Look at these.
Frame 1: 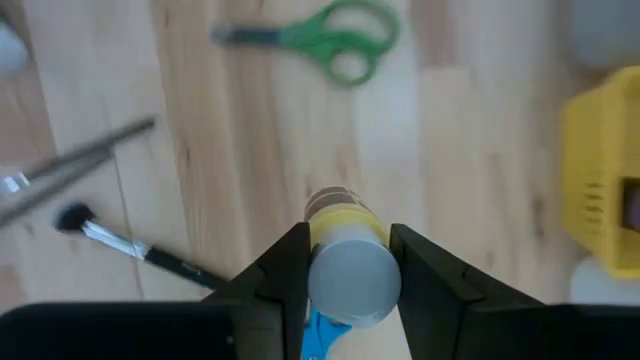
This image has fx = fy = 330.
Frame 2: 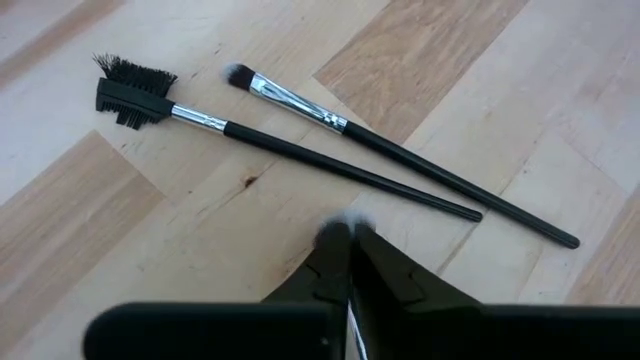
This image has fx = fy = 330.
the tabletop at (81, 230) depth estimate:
11.3 centimeters
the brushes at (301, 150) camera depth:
12.3 centimeters
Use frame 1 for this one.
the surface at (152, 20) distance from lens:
22.2 centimeters
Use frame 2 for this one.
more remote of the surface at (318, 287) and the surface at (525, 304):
the surface at (525, 304)
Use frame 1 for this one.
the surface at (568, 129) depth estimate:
21.3 centimeters
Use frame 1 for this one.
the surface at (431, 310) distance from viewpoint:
7.2 centimeters
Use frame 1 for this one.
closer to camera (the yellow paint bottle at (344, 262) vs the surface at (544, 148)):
the yellow paint bottle at (344, 262)
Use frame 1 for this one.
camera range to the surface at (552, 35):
21.4 centimeters
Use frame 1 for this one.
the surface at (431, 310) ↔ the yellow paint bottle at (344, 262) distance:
2.4 centimeters
